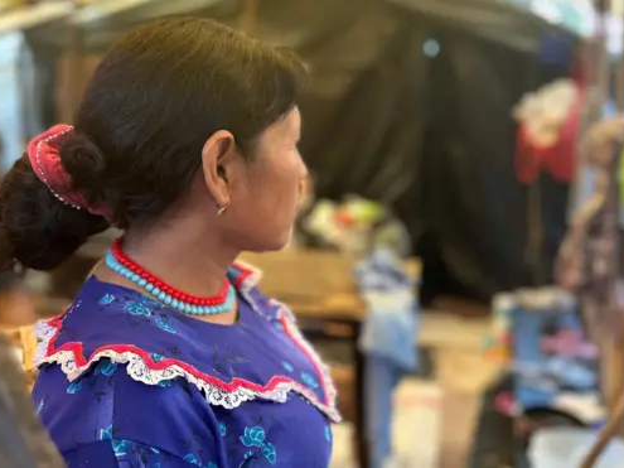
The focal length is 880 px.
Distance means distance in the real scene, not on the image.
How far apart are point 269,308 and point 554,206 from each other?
11.0 feet

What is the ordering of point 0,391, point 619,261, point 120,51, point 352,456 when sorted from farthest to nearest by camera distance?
point 352,456 > point 619,261 > point 120,51 > point 0,391

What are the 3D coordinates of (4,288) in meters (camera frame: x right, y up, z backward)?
(-1.16, -0.20, -3.35)

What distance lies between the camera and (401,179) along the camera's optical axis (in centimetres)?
421

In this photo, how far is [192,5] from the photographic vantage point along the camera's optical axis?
3.89m

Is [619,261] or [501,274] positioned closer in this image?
[619,261]

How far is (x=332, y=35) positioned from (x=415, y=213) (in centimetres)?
93

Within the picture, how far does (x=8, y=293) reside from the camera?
11.0 feet

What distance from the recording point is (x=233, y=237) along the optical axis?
0.83 meters

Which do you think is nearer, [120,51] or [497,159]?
[120,51]

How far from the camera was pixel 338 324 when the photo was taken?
2.50 metres

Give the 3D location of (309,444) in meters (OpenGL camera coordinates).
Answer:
(0.00, -0.19, -0.80)

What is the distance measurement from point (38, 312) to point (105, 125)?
215cm

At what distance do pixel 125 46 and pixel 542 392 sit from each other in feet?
6.87

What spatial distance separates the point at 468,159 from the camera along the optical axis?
13.8ft

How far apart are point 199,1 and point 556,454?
2.59 m

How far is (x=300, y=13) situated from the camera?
407cm

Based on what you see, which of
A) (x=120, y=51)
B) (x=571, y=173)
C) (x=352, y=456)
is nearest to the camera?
(x=120, y=51)

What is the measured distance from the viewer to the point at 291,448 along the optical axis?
0.78m

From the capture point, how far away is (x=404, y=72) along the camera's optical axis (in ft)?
13.5

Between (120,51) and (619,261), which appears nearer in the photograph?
(120,51)

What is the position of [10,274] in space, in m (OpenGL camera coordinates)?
(-0.32, -0.04, -0.93)

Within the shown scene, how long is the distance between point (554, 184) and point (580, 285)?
1.90 meters
